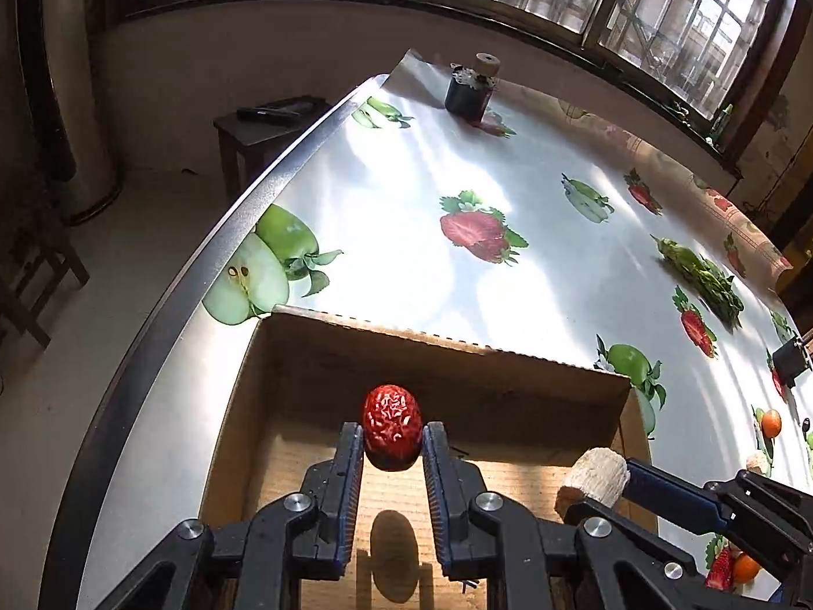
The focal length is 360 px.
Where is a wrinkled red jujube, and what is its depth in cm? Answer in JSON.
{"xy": [392, 425], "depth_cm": 11.9}
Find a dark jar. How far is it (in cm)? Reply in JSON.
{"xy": [469, 94], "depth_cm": 37.1}
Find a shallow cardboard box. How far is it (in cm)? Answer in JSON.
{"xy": [453, 349], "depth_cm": 16.7}
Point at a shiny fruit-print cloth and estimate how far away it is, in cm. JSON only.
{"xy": [511, 169], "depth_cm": 34.4}
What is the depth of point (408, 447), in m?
0.12
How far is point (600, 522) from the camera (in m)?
0.06
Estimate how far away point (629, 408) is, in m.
0.17
